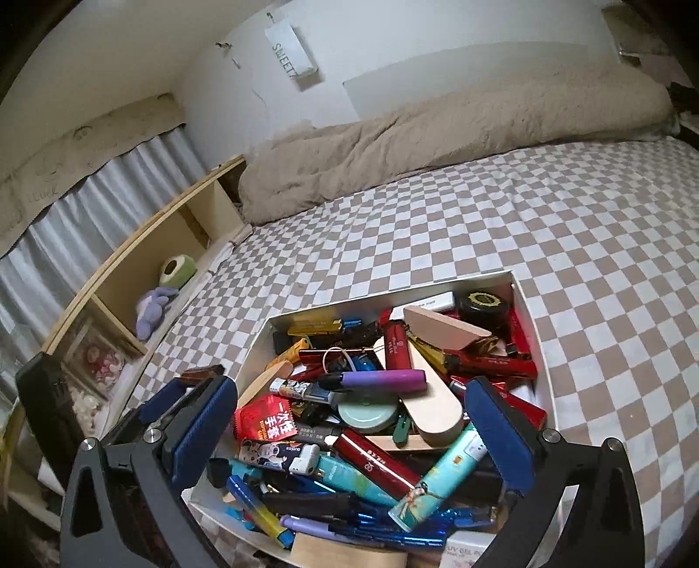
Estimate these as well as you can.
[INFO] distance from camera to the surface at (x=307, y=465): 17cm
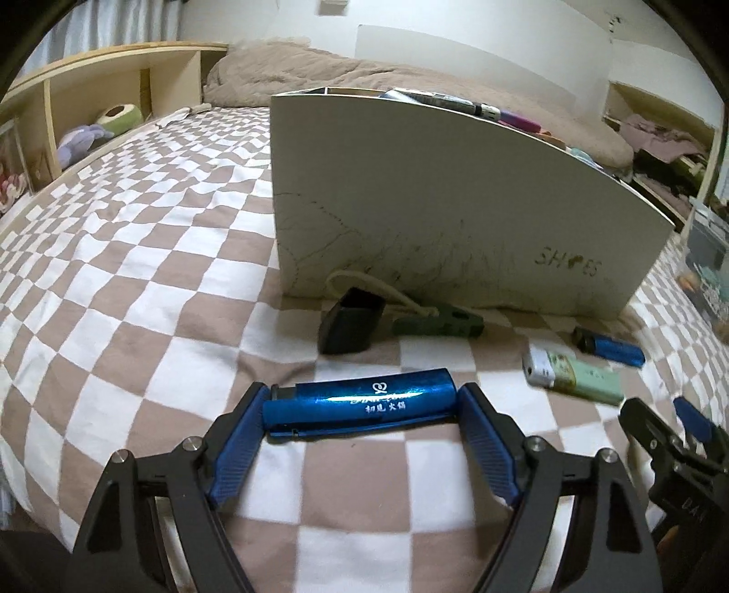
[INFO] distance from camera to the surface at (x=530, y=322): 17cm
